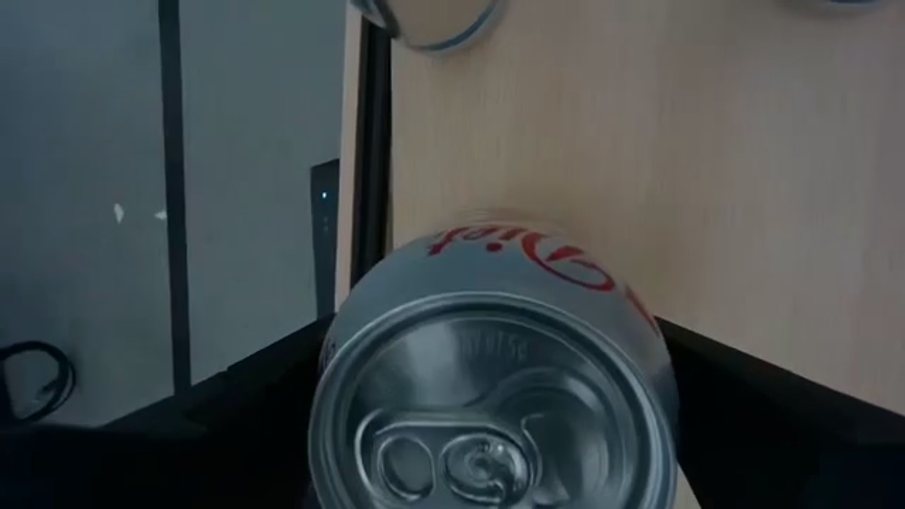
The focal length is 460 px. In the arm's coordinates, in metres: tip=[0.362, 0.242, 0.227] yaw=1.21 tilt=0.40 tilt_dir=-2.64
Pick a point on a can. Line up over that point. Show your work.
Can: at (498, 396)
Going straight down, the gripper lands at: (498, 338)
Error right in the picture ≈ 0.008 m
Error up in the picture ≈ 0.000 m
Picture right, in the arm's axes = (cos(yaw), sin(yaw)) = (cos(1.21), sin(1.21)) = (0.353, 0.936)
Picture up, in the arm's axes = (-sin(yaw), cos(yaw)) = (-0.936, 0.353)
Move = error right × picture right + error up × picture up = 0.008 × (0.353, 0.936) + 0.000 × (-0.936, 0.353) = (0.003, 0.007) m
Target = tip + move = (0.362, 0.242) + (0.003, 0.007) = (0.365, 0.249) m
Length of the move = √(0.003² + 0.007²) = 0.008 m
Lined up before the move (within 0.02 m)? 0.008 < 0.02, so yes
